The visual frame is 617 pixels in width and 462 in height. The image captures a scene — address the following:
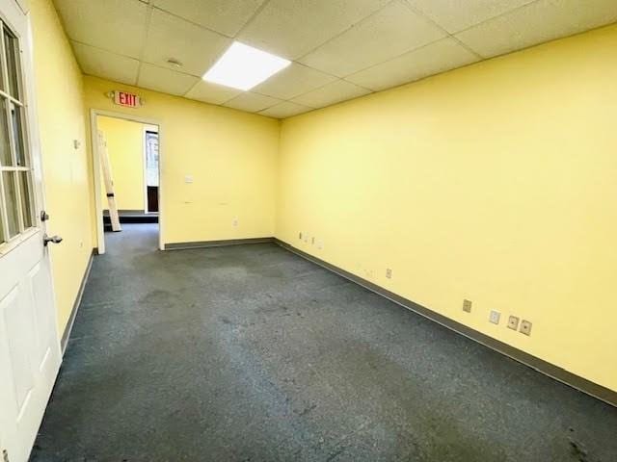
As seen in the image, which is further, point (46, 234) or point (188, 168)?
point (188, 168)

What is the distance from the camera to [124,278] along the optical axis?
3.48 meters

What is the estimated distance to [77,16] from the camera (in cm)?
222

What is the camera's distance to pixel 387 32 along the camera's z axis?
210 centimetres

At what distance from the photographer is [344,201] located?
4.01 meters

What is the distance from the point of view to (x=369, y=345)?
237cm

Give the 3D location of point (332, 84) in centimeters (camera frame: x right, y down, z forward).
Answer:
(27, -166, 327)

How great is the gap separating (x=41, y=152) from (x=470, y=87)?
3.18 meters

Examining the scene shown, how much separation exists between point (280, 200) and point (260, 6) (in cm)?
379

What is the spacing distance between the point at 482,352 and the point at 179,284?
3145 mm

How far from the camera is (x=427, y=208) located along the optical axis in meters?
2.91

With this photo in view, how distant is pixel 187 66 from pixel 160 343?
9.10ft

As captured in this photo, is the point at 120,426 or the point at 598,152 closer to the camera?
the point at 120,426

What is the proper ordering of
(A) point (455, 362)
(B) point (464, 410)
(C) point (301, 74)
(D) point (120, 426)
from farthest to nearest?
(C) point (301, 74)
(A) point (455, 362)
(B) point (464, 410)
(D) point (120, 426)

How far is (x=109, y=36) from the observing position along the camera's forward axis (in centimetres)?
250

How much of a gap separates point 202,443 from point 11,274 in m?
1.13

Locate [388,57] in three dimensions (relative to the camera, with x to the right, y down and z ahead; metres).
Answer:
(0.68, -1.50, 2.49)

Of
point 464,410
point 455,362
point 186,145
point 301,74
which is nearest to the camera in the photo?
point 464,410

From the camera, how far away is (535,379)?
2.06 m

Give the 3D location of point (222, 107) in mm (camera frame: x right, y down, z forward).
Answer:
(-1440, -2068, 4832)

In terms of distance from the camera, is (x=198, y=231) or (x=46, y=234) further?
(x=198, y=231)

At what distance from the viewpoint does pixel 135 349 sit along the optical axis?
212 centimetres

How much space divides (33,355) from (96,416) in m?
0.45
